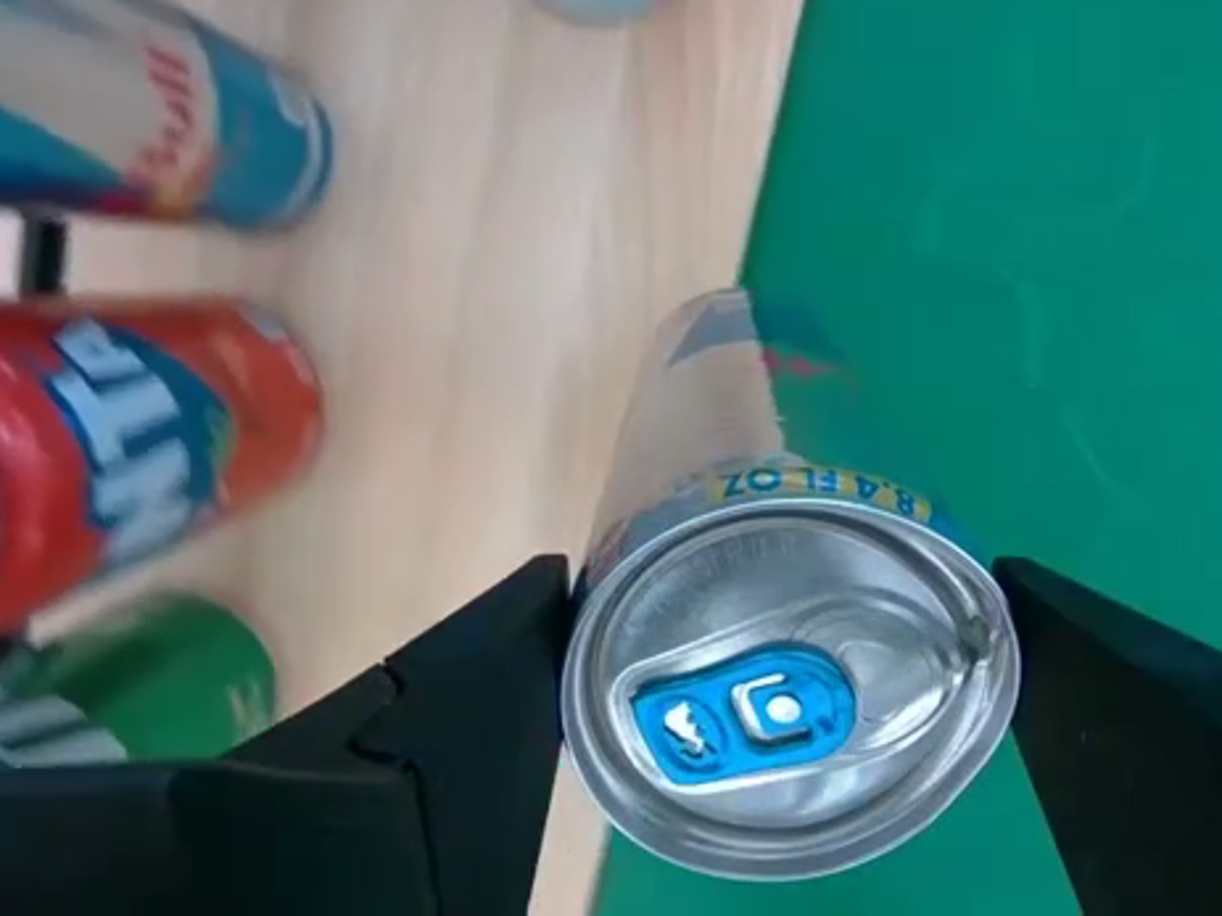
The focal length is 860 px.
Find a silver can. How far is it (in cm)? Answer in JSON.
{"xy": [793, 674], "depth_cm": 8.8}
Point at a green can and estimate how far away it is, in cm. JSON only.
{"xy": [149, 690], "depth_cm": 21.8}
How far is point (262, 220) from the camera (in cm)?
22.8
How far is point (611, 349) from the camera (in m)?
0.257
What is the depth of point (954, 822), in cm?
33.3
